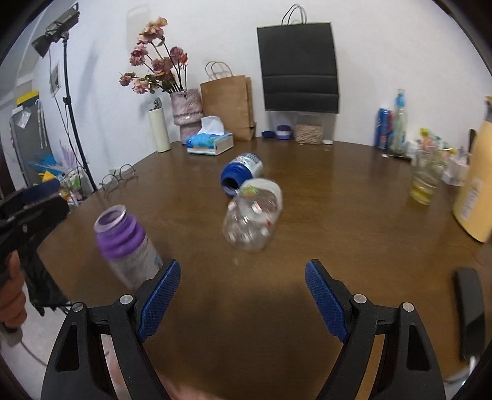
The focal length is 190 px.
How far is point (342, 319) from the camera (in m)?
0.062
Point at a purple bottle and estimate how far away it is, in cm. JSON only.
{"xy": [123, 242], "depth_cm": 16.7}
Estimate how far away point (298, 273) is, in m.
0.210
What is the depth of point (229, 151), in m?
0.603
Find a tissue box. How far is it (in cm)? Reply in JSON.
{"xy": [224, 142], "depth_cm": 59.2}
